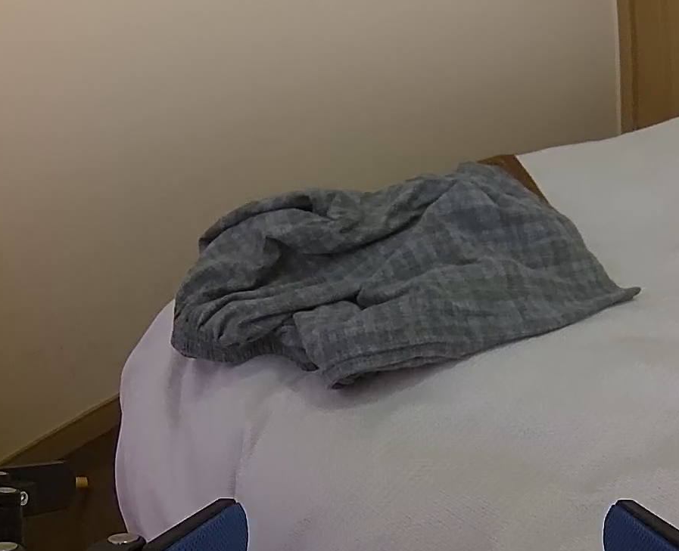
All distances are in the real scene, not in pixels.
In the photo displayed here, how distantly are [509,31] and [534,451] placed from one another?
2291mm

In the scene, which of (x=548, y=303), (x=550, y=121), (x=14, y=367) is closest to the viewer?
(x=548, y=303)

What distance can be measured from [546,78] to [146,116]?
1738 mm

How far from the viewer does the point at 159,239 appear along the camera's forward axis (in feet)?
5.253

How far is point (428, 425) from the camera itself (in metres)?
0.284

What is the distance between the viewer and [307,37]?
1.714 meters

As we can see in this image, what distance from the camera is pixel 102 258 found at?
1508mm

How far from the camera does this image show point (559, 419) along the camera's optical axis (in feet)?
0.861

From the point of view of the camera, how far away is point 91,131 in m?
1.404

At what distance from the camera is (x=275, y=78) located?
1.696 m

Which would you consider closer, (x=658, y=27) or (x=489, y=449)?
(x=489, y=449)

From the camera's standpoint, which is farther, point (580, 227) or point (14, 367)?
point (14, 367)

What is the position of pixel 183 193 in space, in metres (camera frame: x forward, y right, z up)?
(1.615, -0.457, 0.251)

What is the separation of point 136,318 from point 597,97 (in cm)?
234.1

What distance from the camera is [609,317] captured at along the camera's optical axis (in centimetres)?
36.8

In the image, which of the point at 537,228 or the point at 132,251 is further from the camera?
the point at 132,251

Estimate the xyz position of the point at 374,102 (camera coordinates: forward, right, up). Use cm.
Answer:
(192.2, 10.5, 60.9)

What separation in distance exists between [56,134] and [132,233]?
0.369 m

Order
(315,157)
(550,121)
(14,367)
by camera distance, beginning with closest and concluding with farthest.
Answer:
1. (14,367)
2. (315,157)
3. (550,121)

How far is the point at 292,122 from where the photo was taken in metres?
1.770

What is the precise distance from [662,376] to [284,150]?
1605 millimetres

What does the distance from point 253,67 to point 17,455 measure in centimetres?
133.2

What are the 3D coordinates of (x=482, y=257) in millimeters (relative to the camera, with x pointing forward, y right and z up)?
(380, 97, 14)
